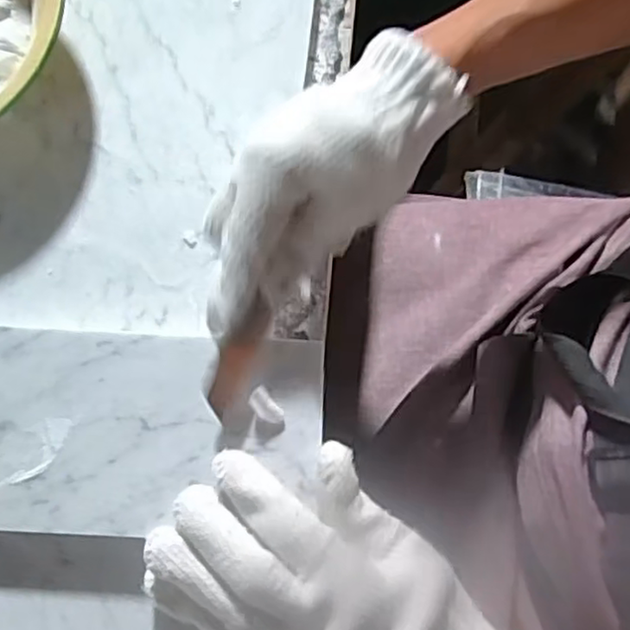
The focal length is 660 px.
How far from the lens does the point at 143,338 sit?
33.1 centimetres

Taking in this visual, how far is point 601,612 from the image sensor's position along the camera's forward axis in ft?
1.128

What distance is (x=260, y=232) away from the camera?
1.018ft

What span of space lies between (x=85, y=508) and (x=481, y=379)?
10.02 inches

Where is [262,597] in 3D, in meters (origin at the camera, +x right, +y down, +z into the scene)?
(-0.024, 0.125, 0.287)

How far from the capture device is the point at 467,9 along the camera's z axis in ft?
1.065

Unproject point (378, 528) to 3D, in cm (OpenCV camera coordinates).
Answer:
(2.9, 10.2, 32.1)

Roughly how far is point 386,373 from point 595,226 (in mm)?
158

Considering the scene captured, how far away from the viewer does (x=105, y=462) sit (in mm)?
315

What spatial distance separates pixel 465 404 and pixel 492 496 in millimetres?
58

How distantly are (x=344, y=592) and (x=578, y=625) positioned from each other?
14.7 centimetres

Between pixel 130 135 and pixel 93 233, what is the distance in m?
0.062

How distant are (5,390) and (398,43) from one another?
0.249 meters

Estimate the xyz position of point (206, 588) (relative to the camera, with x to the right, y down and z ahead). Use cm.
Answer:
(-5.1, 12.7, 29.7)

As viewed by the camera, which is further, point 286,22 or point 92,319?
point 286,22

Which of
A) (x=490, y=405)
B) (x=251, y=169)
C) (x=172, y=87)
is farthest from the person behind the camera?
(x=490, y=405)

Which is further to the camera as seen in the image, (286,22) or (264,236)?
(286,22)

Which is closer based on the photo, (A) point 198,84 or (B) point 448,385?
(A) point 198,84

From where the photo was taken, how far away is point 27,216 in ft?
1.187

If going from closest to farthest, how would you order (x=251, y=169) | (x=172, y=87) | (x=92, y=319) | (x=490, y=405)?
(x=251, y=169), (x=92, y=319), (x=172, y=87), (x=490, y=405)

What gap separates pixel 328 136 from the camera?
29.9 cm

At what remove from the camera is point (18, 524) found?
303 mm

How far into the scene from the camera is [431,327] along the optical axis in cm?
45.4
